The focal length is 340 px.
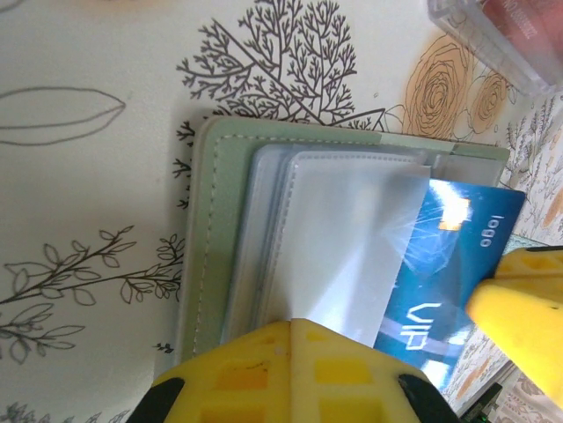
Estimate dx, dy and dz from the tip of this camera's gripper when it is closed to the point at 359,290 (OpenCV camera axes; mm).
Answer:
(22, -9, 16)

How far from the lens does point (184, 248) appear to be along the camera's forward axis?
0.08m

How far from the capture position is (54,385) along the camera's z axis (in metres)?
0.07

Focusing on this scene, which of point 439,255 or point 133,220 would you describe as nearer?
point 133,220

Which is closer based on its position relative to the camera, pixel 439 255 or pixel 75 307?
pixel 75 307

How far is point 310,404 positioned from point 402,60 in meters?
0.09

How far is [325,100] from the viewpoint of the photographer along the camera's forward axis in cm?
8.5

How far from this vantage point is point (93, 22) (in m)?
0.05

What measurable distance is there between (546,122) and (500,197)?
12.9cm

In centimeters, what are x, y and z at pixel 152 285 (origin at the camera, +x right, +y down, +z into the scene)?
(-2.9, 1.6, 7.4)

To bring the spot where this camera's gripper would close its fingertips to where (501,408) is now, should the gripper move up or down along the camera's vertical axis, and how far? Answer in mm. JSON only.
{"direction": "down", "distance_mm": 362}

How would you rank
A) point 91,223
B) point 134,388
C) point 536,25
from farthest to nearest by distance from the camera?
point 536,25
point 134,388
point 91,223

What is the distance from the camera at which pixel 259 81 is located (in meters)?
0.07

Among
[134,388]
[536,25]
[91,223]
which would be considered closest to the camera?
[91,223]

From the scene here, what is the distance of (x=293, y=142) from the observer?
3.05 inches

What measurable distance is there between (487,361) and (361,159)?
42.0 cm

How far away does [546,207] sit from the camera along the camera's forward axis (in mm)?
278

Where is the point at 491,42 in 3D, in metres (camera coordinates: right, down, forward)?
(0.068, -0.055, 0.111)

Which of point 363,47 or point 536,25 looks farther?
point 536,25

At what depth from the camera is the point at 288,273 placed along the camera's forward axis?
0.279 feet

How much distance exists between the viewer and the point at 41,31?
0.05 metres

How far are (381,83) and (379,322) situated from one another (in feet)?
0.27

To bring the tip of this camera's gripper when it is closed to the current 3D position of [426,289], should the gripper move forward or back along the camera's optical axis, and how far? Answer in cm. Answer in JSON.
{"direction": "forward", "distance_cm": 2.4}

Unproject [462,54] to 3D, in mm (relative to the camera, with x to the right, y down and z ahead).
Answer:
(60, -53, 114)

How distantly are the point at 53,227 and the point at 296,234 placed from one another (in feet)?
0.16

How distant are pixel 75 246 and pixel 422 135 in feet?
0.35

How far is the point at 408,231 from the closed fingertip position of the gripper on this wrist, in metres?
0.05
